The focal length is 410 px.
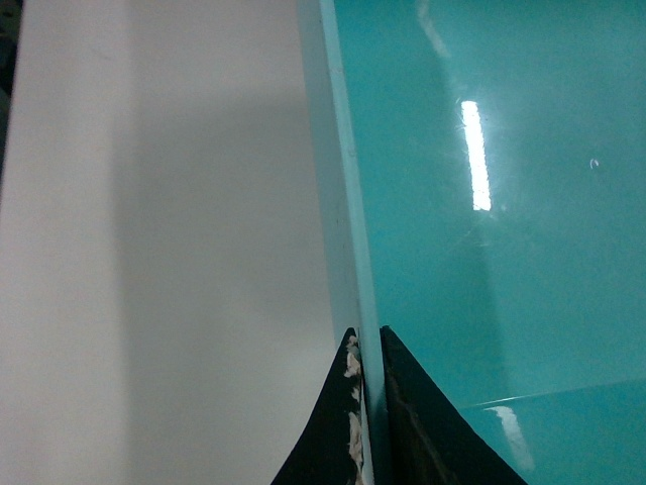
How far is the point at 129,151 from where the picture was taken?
26.3 cm

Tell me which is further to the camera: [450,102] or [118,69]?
[118,69]

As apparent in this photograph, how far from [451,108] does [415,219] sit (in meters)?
0.06

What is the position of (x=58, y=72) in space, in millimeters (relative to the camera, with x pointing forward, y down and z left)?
(270, -119, 180)

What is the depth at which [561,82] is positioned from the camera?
21.8 cm

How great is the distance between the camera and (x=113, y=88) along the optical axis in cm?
27.4

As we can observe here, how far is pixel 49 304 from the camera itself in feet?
0.74

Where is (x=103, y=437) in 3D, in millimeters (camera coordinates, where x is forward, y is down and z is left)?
(216, 98, 120)

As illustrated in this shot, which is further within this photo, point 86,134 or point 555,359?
point 86,134

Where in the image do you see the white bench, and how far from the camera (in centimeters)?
[152,232], 25.1 centimeters

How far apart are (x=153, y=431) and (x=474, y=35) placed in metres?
0.27

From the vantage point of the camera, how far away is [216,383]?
238 mm

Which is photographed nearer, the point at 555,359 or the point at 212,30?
the point at 555,359

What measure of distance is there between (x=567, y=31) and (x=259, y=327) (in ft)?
0.79

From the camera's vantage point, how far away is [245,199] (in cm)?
26.4

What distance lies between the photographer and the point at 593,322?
199 millimetres

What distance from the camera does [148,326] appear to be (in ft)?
0.77

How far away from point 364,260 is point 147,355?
0.19 metres
